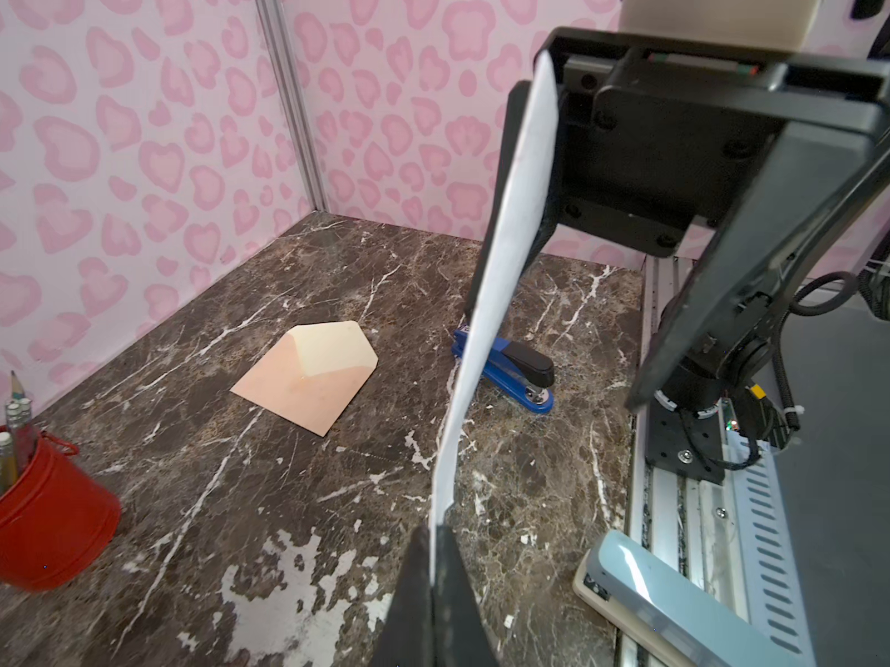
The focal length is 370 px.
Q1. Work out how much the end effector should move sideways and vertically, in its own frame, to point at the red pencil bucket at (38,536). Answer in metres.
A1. It's 0.329 metres left and 0.198 metres down.

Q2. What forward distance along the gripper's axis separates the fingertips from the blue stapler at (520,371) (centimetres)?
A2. About 31.3 centimetres, forward only.

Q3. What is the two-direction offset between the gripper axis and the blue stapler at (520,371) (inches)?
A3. Move 4.4 inches right and 5.9 inches down.

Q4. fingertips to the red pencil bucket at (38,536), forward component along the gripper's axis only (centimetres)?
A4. Close to 15.3 centimetres.

